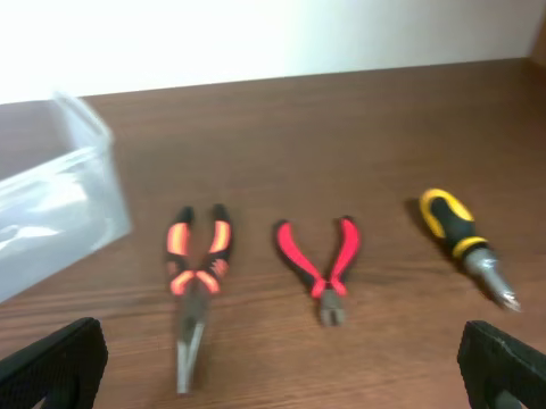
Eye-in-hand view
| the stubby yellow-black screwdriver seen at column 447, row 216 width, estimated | 25 millimeters |
